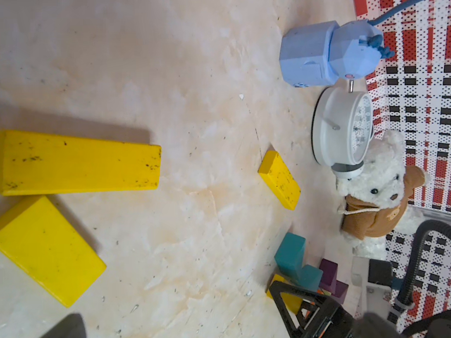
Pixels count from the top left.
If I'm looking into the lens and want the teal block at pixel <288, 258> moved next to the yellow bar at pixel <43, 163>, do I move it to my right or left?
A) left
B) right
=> B)
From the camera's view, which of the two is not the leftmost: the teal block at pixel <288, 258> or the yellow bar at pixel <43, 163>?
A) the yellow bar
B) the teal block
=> B)
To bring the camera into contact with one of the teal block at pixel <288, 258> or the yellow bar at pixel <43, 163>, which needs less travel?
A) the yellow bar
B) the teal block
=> A)
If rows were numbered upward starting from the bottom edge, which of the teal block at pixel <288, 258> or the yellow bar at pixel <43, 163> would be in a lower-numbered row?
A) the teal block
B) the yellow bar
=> A)
